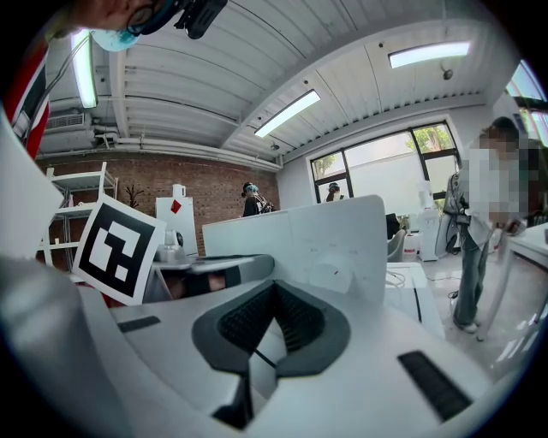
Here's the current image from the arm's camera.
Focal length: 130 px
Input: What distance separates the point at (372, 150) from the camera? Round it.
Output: The point at (372, 150) appears at a camera distance of 7 ft.
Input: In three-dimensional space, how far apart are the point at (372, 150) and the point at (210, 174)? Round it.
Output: The distance separating the point at (372, 150) and the point at (210, 174) is roughly 12 ft.
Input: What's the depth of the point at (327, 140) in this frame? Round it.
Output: The point at (327, 140) has a depth from the camera of 8 ft.
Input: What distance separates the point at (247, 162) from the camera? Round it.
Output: The distance between the lens and the point at (247, 162) is 9 ft.
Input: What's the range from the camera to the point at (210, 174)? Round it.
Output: The point at (210, 174) has a depth from the camera of 8 ft.
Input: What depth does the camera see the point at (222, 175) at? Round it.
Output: The camera is separated from the point at (222, 175) by 9 ft.
